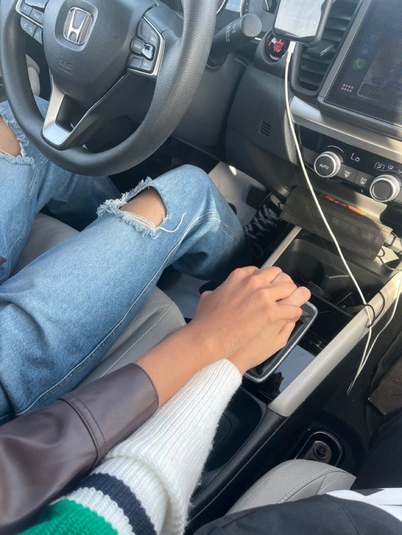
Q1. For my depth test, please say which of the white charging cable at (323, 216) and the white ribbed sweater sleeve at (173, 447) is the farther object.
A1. That would be the white charging cable.

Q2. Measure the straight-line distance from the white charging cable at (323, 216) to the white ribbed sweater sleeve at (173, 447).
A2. I'd say 43.9 cm.

